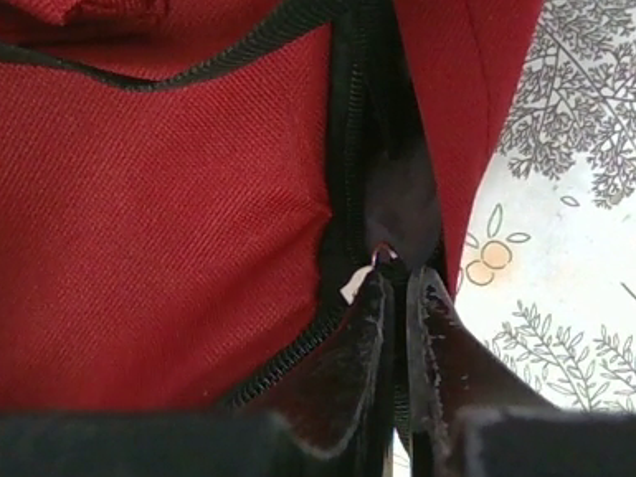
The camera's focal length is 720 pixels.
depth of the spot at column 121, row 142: 172mm.
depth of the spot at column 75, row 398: 195mm.
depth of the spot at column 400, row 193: 171mm.
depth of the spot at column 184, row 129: 170mm.
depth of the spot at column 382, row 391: 84mm.
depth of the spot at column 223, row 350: 182mm.
